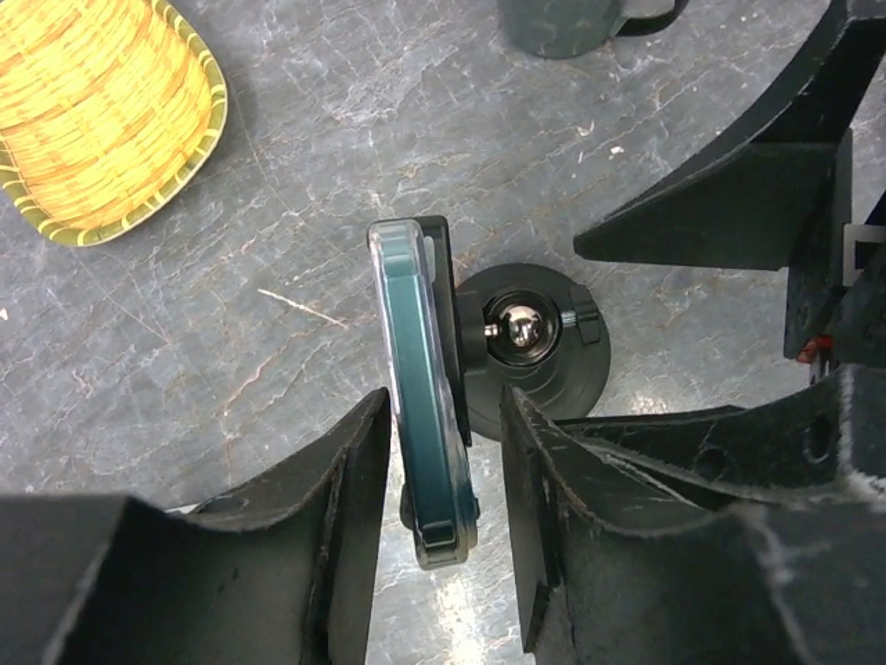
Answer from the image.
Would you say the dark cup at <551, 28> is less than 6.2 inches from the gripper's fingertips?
no
